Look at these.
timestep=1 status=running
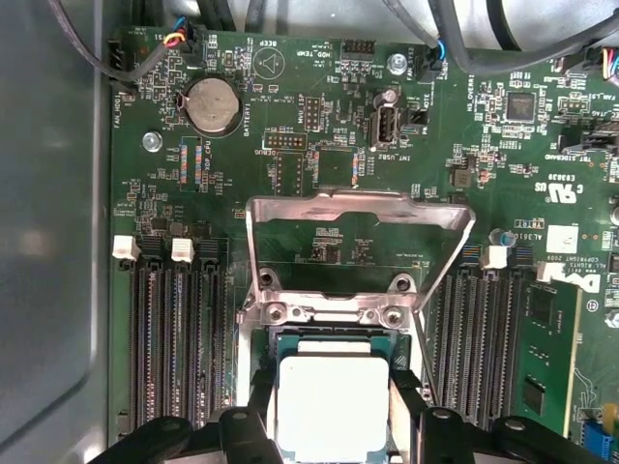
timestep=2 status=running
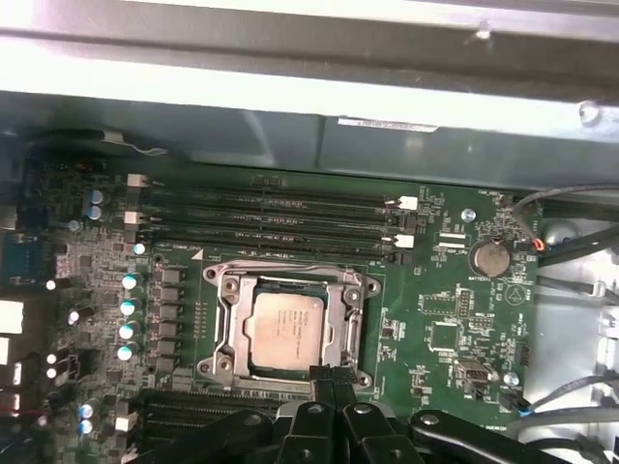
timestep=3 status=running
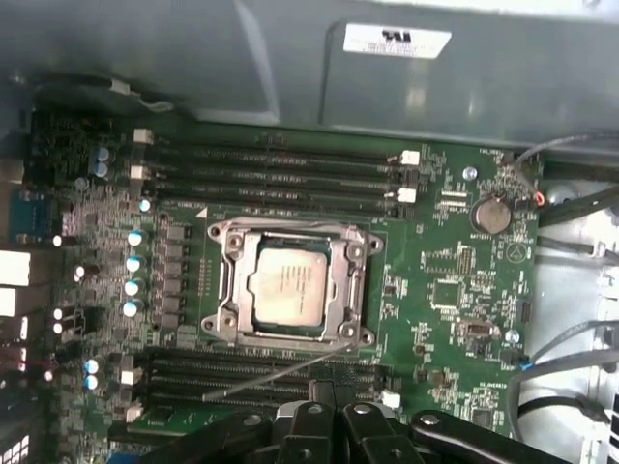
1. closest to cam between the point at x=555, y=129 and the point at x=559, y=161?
point at x=555, y=129
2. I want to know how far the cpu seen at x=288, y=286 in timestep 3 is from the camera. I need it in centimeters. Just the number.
22.3
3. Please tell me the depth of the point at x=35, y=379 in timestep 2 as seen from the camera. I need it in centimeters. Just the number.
22.2
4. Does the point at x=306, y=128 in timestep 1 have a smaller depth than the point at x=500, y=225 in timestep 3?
yes
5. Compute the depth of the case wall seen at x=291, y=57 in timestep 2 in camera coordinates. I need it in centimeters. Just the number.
7.3
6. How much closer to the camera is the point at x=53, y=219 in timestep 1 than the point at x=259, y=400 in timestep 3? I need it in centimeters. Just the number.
10.7
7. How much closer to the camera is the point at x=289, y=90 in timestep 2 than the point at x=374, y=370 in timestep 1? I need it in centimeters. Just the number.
7.1
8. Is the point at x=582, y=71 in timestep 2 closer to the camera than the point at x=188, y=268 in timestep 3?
yes
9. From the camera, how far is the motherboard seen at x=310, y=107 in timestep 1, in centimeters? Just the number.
15.3
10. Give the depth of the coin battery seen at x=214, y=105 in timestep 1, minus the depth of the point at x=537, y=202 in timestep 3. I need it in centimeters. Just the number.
-6.6
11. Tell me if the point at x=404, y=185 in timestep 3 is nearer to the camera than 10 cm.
no
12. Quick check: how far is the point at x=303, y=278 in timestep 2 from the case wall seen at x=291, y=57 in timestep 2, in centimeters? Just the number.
16.3
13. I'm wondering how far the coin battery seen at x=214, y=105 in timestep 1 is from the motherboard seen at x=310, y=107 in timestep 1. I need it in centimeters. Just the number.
3.7
